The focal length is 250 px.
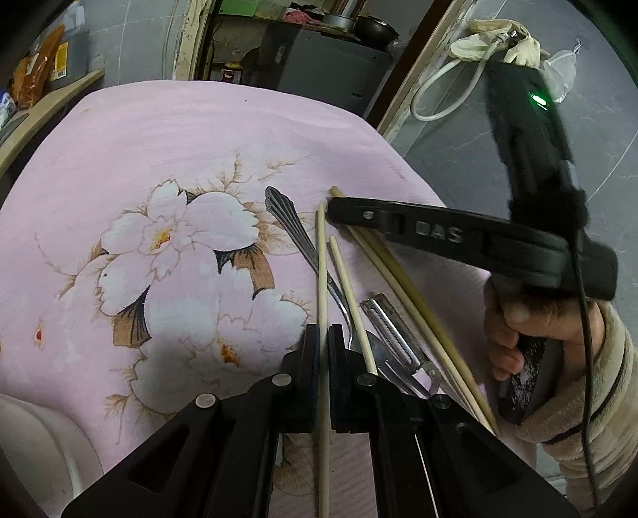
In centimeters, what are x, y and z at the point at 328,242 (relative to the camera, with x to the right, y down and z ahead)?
(0.5, -1.8, 16.1)

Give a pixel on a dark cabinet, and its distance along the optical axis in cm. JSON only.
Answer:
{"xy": [331, 68], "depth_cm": 78.4}

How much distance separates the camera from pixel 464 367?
13.2 cm

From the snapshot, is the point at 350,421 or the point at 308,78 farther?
the point at 308,78

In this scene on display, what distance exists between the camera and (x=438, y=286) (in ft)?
0.564

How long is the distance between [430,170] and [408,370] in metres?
0.846

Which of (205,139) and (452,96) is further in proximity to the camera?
(452,96)

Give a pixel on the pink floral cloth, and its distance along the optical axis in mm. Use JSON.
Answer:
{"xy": [199, 152], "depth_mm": 162}

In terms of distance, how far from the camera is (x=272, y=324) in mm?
117

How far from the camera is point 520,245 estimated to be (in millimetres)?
64

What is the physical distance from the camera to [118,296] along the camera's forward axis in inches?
3.51

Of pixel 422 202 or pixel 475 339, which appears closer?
pixel 475 339

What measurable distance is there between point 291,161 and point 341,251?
0.321ft

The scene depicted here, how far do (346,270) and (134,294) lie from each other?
4.72 inches

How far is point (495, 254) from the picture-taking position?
73 mm

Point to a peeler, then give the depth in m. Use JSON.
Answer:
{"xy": [393, 331], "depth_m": 0.138}

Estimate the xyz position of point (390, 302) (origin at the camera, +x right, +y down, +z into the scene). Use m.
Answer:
(0.044, 0.021, 0.150)

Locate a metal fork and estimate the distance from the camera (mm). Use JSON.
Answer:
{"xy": [303, 243], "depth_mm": 154}

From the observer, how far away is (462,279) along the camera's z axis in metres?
0.187

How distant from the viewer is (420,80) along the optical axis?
0.575 metres

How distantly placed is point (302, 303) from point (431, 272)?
10.9 cm

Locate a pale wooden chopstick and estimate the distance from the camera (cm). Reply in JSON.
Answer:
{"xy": [322, 279], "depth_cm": 14.0}
